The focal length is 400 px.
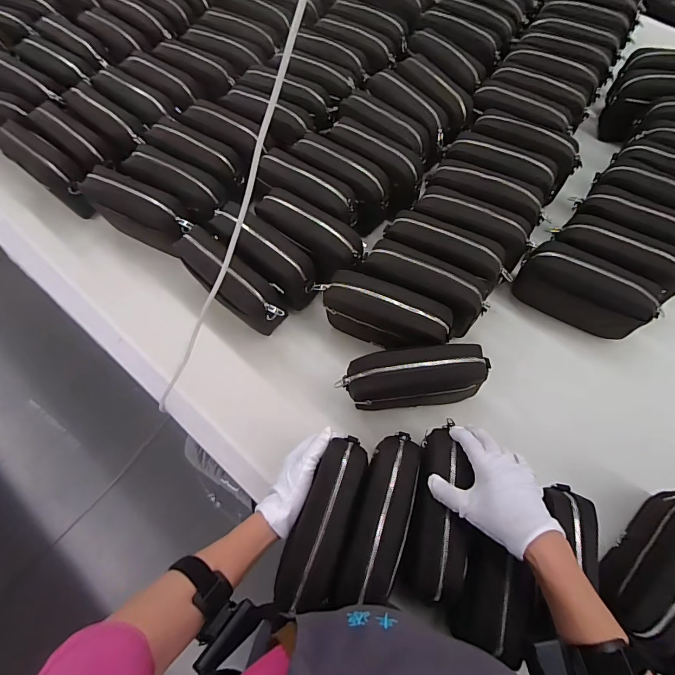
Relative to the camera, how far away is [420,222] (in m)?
0.621

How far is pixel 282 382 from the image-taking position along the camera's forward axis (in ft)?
2.200

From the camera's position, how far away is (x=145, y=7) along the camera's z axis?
879mm

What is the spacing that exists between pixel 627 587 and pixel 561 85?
0.796 m

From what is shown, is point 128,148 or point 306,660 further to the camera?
point 128,148

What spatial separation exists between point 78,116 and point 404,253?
2.173 ft

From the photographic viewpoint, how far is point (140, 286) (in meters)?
0.740

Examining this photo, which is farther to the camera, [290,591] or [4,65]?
[4,65]

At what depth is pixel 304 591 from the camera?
437 mm

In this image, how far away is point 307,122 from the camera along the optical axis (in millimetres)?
735

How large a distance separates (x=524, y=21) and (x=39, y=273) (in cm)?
108.0

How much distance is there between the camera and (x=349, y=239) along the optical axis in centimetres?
62.0

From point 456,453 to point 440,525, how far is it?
0.270 ft

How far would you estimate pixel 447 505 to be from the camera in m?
0.442

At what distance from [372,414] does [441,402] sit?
0.349ft

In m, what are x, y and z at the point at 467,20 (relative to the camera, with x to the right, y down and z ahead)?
(0.273, -0.656, 0.789)

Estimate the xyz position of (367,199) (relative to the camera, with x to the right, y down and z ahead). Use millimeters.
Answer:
(53, -231, 656)

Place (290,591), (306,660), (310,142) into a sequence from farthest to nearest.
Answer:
(310,142), (290,591), (306,660)

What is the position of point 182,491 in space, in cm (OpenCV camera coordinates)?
(-49.8, 50.5, 135.9)

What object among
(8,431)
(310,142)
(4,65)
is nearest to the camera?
(310,142)

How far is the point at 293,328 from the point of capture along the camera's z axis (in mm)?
688

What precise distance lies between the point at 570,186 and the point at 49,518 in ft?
5.860

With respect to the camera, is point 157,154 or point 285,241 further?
point 157,154
